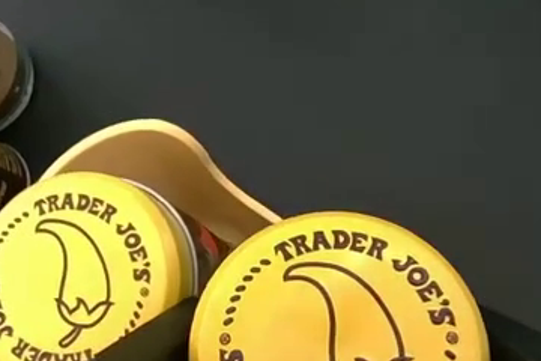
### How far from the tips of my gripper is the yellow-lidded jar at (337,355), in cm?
3.5 cm.

